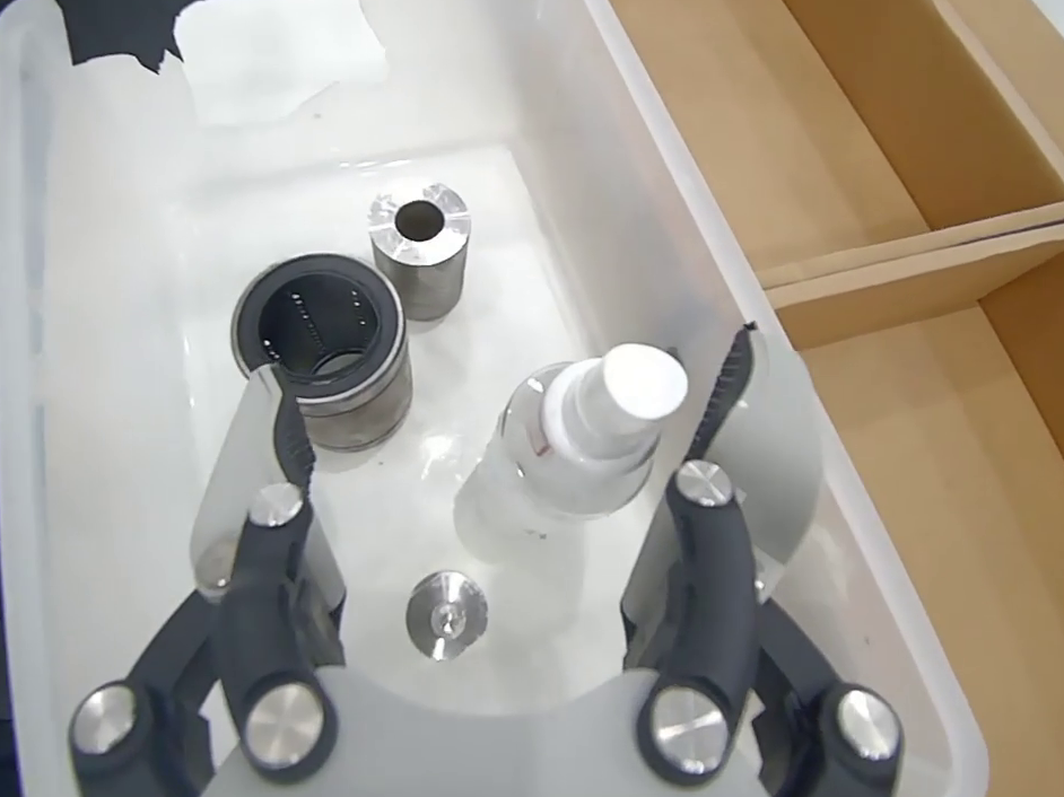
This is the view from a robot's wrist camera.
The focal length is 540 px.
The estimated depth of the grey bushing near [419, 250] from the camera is 0.197 metres.
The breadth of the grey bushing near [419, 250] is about 0.034 metres.
